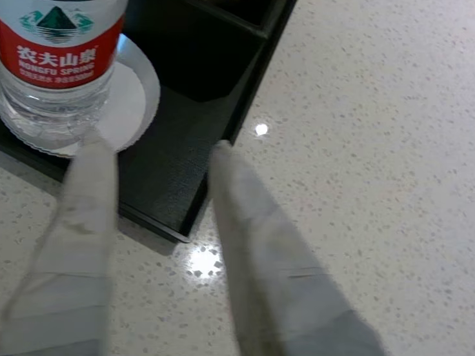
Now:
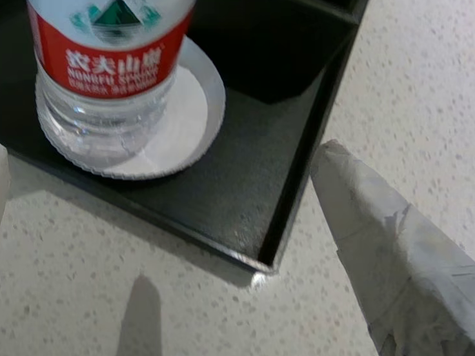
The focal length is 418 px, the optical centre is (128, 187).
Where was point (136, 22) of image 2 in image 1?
[72, 27]
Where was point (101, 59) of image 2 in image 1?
[46, 54]
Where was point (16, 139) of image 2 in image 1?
out of view
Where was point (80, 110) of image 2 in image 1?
[31, 96]
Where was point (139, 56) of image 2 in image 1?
[77, 54]
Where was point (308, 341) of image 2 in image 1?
[217, 300]
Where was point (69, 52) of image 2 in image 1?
[20, 47]
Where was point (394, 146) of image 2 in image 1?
[302, 143]
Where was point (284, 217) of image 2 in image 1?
[203, 197]
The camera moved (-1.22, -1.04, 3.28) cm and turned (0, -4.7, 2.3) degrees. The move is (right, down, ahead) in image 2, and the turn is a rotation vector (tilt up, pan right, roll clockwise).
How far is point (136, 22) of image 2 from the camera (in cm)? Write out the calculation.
Match in image 1: (72, 27)
Lens distortion: small
Corrected for the turn = (72, 27) rotated by (0, 4.7, -2.3) degrees = (100, 30)
Shift in x = 100 - 136 = -36 px
Pixels from centre = 100 - 128 = -28 px
Depth = (focal length * move right - pixels from centre * move ahead) / shift = (418 * (-1.22) - (-28) * 3.28) / (-36) = (-509.96 - (-91.84)) / (-36) = -418.12 / (-36) = 11.6 cm
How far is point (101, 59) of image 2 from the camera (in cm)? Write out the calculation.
Match in image 1: (46, 54)
Lens distortion: small
Corrected for the turn = (46, 54) rotated by (0, 4.7, -2.3) degrees = (76, 58)
Shift in x = 76 - 101 = -25 px
Pixels from centre = 76 - 128 = -52 px
Depth = (focal length * move right - pixels from centre * move ahead) / shift = (418 * (-1.22) - (-52) * 3.28) / (-25) = (-509.96 - (-170.56)) / (-25) = -339.4 / (-25) = 13.6 cm
